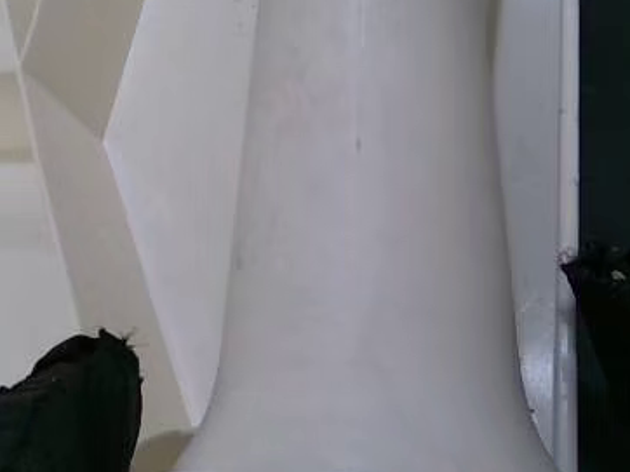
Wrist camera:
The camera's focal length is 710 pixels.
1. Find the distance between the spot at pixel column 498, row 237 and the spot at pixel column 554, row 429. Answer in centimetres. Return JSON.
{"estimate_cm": 2.7}
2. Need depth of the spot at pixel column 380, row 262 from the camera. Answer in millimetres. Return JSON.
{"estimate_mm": 81}
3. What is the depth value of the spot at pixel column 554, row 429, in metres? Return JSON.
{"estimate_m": 0.093}
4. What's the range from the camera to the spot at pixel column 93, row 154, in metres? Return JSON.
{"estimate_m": 0.160}
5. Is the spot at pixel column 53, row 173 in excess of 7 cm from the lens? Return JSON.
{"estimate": true}
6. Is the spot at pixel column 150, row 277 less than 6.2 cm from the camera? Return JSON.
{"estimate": false}
